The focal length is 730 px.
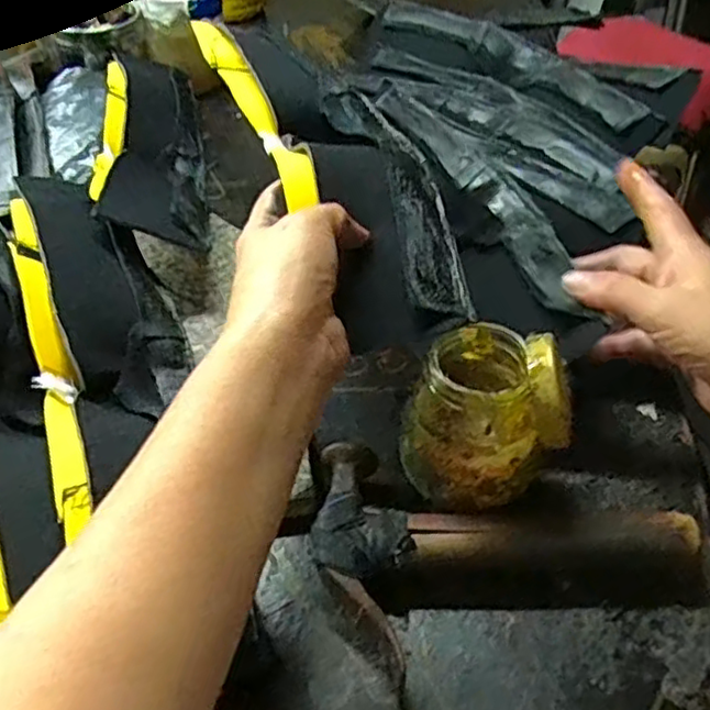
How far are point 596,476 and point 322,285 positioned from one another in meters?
0.194

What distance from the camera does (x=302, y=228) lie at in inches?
12.85

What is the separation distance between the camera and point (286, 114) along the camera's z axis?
0.441 m

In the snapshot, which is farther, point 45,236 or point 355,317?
point 45,236

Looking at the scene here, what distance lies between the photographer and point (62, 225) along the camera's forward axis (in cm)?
41.9

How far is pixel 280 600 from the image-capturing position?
352 mm

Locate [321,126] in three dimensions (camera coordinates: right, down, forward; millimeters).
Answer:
(-20, -134, 426)

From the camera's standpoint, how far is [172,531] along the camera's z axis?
0.251m

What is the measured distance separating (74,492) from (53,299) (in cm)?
11.9

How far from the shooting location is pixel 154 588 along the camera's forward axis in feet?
0.789

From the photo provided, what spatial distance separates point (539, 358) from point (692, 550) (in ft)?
0.388

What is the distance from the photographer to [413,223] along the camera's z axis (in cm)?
37.4

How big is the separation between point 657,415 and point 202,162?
406 mm

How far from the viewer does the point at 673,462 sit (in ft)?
1.318

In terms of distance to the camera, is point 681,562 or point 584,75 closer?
point 681,562

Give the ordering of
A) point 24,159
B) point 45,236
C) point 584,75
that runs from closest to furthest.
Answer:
point 45,236 < point 24,159 < point 584,75

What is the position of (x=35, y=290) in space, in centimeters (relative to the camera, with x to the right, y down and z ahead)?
(-17.1, -3.4, 38.9)

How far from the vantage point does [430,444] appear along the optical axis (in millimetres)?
352

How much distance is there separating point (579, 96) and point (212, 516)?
19.44 inches

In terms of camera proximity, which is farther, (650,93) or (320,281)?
(650,93)

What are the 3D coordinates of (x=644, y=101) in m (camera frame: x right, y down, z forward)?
(0.228, -0.199, 0.571)

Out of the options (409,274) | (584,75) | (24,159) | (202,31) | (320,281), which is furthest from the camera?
(584,75)

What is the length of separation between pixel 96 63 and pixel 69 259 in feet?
1.029
